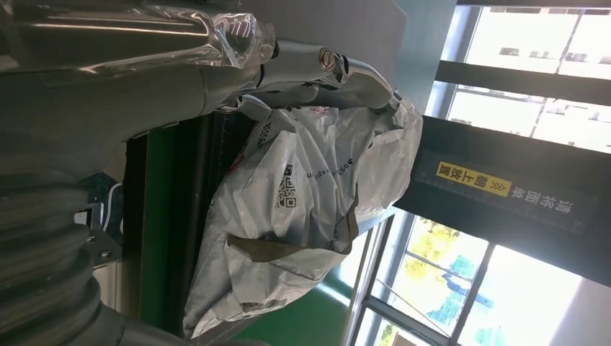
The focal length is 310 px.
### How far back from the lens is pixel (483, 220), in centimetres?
38.7

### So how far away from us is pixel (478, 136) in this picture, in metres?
0.381

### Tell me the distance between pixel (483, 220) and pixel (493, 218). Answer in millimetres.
13

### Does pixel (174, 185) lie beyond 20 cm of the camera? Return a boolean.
True

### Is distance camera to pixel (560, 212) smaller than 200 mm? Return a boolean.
False

